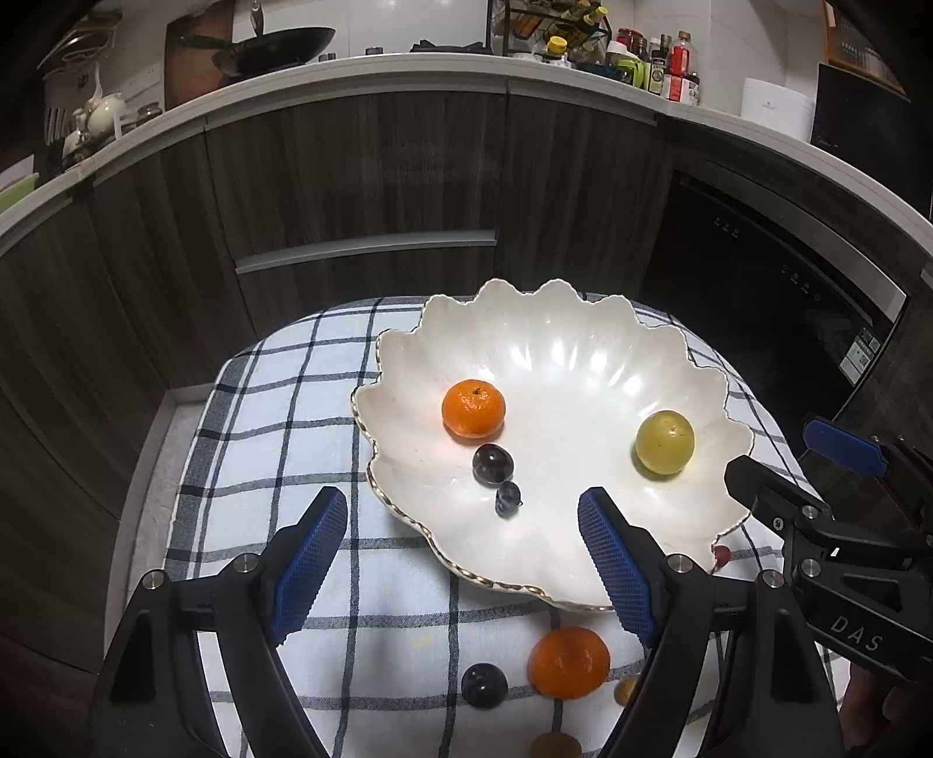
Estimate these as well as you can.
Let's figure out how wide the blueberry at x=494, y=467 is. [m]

I'd estimate 0.03 meters.

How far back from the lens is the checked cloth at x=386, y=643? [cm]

Around 17 centimeters.

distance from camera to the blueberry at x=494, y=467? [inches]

Roughly 9 inches from the viewpoint.

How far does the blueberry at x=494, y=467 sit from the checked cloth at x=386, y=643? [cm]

13 centimeters or so.

